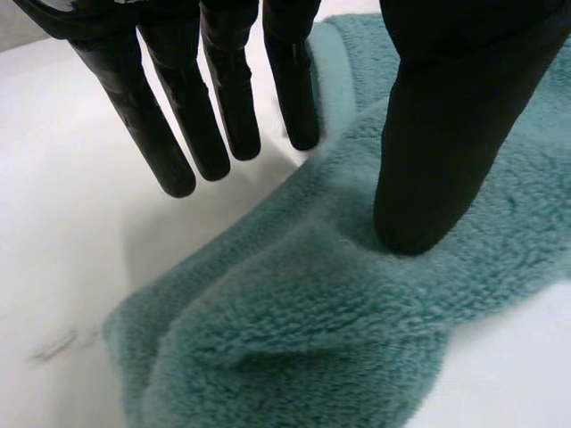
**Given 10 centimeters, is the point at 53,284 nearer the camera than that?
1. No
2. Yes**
1.

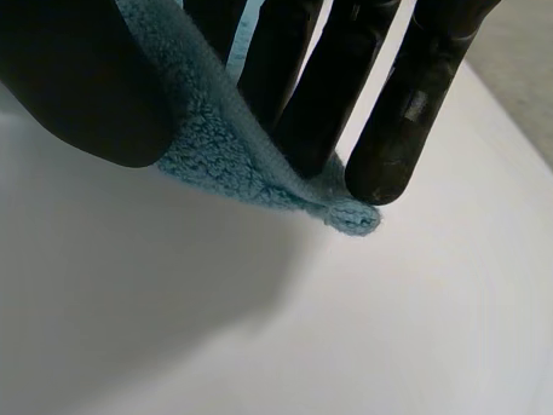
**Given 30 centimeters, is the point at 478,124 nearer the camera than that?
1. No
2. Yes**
1.

